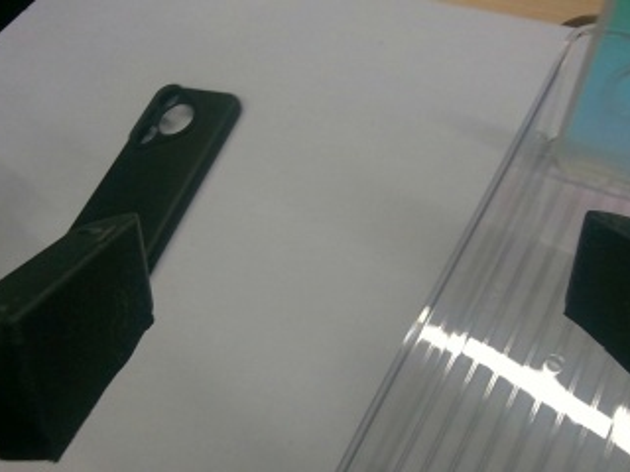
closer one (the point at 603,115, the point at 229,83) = The point at 603,115
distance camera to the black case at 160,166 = 30.6 cm
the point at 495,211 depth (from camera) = 23.2 cm
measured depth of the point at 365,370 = 21.3 cm
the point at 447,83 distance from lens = 28.2 cm
